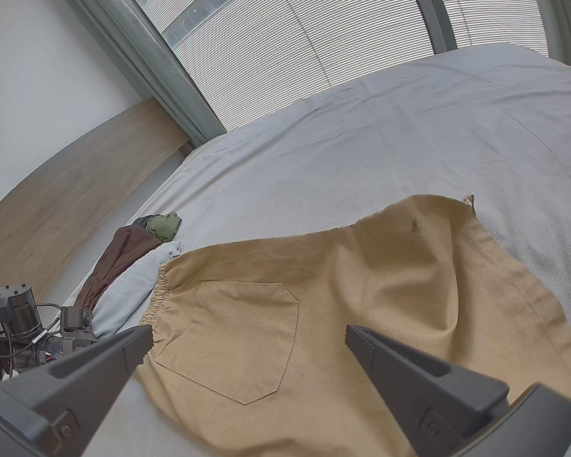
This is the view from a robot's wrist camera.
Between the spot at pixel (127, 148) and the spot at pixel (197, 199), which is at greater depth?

spot at pixel (127, 148)

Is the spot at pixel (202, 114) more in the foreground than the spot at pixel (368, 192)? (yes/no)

no

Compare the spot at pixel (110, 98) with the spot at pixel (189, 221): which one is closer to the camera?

spot at pixel (189, 221)

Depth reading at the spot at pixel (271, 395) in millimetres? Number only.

148

